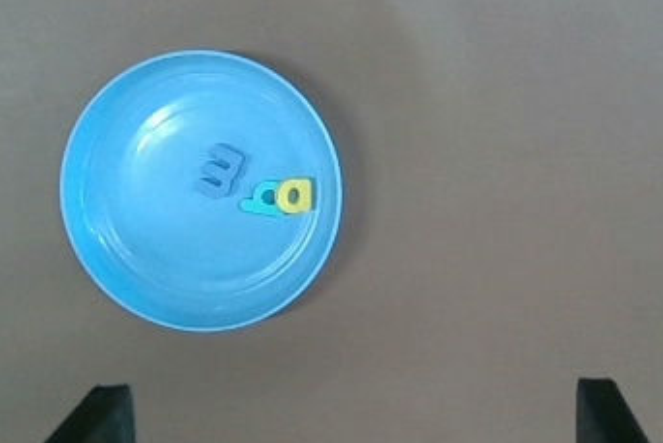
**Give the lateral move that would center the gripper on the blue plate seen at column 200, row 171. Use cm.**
13.9 cm left.

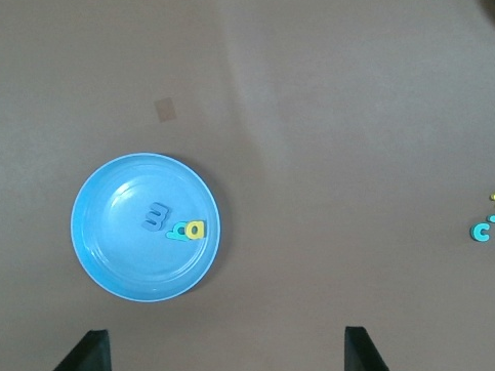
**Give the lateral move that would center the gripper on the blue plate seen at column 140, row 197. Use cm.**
14.4 cm left.

